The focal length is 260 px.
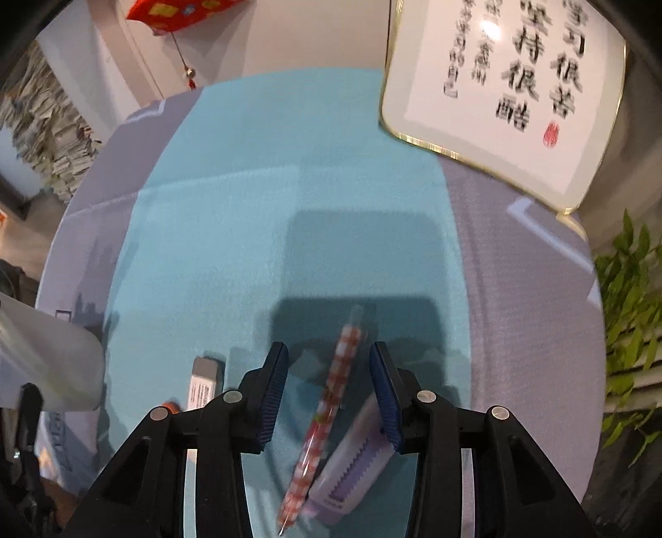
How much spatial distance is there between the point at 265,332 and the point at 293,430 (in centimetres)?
5.4

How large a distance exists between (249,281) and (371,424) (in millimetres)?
100

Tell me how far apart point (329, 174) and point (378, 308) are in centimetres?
9.7

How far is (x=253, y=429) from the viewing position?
0.208 ft

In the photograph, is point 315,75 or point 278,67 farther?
point 278,67

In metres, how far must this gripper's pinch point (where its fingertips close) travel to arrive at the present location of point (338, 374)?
0.016

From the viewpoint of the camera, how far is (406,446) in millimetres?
62

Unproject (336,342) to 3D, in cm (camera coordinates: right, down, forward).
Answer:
(0.4, 3.0, 12.8)

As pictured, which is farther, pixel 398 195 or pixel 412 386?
pixel 398 195

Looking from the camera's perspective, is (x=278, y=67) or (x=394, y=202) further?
(x=278, y=67)

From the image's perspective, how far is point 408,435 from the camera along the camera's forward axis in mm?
63

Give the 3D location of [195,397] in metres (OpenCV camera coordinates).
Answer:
(-0.070, 0.060, 0.111)

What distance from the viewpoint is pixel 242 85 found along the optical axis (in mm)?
225

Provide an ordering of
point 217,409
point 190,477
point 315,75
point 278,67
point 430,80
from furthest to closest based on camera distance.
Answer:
point 278,67, point 315,75, point 430,80, point 190,477, point 217,409

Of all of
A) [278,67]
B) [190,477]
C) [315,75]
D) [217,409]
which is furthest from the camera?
[278,67]

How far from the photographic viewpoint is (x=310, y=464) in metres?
0.101

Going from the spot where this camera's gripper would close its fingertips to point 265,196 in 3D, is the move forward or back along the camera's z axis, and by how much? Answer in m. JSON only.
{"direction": "forward", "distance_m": 0.031}

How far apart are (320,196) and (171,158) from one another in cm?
15.7

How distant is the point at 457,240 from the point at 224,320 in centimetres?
14.8

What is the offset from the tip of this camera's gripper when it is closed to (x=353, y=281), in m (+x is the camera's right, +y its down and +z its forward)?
(0.012, -0.037, 0.009)

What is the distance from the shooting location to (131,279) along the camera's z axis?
14.6cm

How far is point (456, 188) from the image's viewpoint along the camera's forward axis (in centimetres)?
15.7

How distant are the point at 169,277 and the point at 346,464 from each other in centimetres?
15.1

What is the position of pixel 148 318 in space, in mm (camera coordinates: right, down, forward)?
(-118, 24, 136)

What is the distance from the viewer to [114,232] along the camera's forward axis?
6.36 inches

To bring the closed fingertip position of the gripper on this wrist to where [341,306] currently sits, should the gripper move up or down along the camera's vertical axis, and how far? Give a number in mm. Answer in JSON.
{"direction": "up", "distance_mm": 24}

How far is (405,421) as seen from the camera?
2.68 inches
